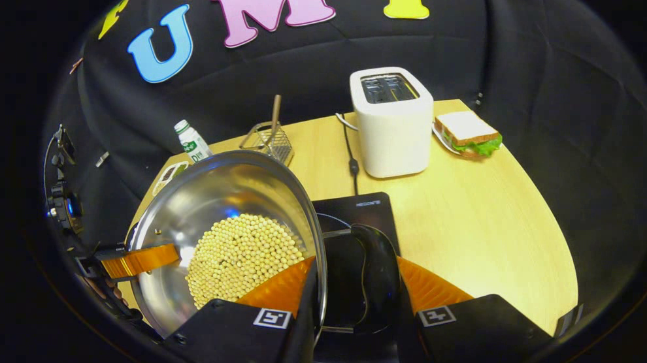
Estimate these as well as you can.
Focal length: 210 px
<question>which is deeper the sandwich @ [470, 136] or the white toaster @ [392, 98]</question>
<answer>sandwich</answer>
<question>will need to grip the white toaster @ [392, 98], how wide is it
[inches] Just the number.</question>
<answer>4.5</answer>
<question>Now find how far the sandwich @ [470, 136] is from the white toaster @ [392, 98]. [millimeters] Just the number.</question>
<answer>184</answer>
